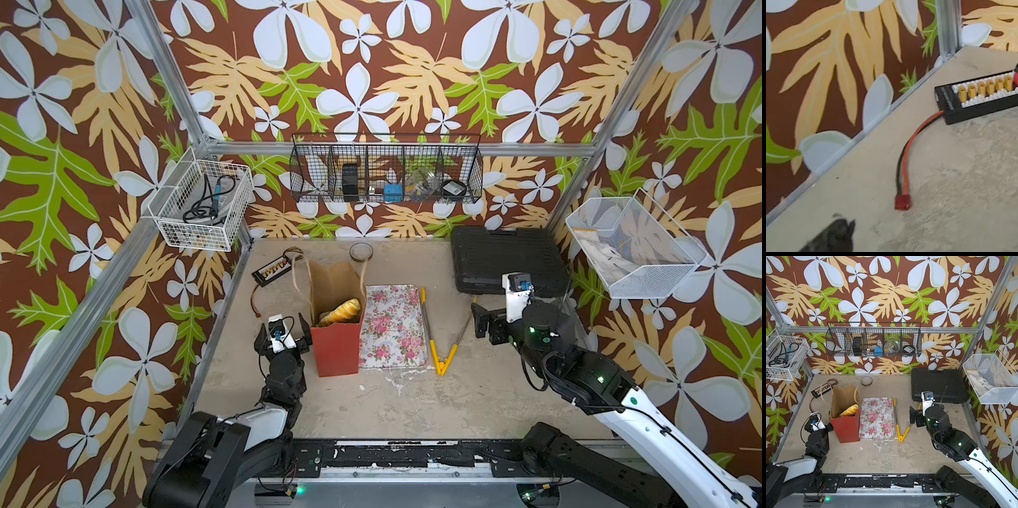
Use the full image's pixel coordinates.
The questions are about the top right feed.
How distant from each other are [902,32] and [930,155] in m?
0.235

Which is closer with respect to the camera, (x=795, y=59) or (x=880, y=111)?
(x=795, y=59)

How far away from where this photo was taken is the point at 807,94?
16.06 inches

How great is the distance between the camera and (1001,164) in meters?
0.322

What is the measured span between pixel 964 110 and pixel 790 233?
203 millimetres

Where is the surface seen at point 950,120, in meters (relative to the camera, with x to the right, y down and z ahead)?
(0.072, -0.005, 0.391)

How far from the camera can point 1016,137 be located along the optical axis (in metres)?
0.347

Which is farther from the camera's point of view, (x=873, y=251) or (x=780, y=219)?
(x=780, y=219)

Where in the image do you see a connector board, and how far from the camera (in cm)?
[987,98], 39.5 cm

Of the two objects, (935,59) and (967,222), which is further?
(935,59)

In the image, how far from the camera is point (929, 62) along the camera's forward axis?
1.984ft

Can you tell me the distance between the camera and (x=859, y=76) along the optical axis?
1.528ft

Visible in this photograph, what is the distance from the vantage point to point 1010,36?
0.549 meters

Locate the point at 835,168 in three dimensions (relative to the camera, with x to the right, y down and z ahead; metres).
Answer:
(-0.053, 0.039, 0.380)

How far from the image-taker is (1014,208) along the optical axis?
278 mm

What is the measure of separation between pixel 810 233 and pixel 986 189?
0.156m

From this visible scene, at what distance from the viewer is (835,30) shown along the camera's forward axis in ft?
1.343

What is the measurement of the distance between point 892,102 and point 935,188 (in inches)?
9.58
